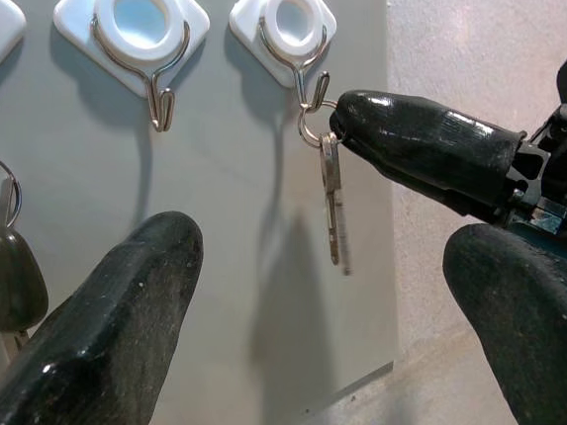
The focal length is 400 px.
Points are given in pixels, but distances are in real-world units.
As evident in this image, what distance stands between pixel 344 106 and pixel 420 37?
0.335ft

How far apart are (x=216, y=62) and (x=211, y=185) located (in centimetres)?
4.9

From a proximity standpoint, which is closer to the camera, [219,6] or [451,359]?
[219,6]

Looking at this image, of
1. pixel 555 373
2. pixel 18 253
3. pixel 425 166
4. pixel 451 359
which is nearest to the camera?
pixel 555 373

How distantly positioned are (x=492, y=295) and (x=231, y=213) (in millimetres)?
115

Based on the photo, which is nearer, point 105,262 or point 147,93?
point 105,262

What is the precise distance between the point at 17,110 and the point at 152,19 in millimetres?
54

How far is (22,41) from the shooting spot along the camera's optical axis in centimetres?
12.5

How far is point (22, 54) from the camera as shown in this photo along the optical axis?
12.6 centimetres

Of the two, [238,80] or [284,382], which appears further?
[284,382]

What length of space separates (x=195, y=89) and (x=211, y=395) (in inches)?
5.29

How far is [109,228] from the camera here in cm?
14.8

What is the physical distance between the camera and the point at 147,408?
0.07m

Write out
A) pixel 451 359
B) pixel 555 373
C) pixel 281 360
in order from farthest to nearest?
1. pixel 451 359
2. pixel 281 360
3. pixel 555 373

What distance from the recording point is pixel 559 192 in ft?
0.42

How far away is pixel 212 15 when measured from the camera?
0.15 meters

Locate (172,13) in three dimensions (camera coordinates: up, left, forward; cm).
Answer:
(7.1, 3.9, 14.1)

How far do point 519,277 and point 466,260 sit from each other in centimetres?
1.8

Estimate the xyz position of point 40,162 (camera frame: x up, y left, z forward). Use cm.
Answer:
(1.7, 8.1, 13.3)

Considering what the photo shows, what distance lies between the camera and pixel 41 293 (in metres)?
0.12

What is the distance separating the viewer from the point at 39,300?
0.12 meters

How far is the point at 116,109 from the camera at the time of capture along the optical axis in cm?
14.3

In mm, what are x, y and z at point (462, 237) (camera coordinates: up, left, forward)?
(-6, -43, 94)
